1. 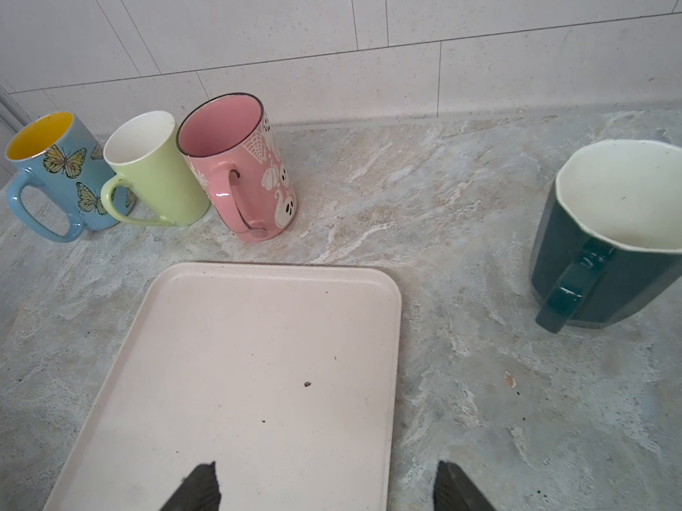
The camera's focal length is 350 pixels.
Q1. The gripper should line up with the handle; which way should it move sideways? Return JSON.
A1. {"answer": "right"}

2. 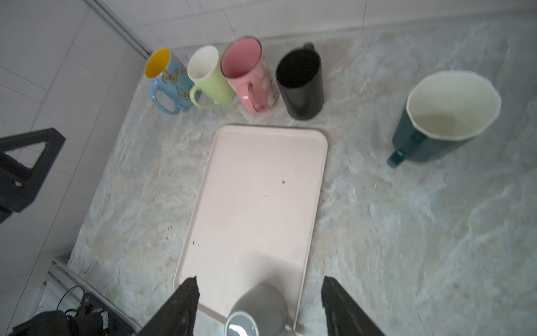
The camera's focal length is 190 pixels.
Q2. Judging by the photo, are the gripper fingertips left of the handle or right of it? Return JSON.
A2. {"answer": "left"}

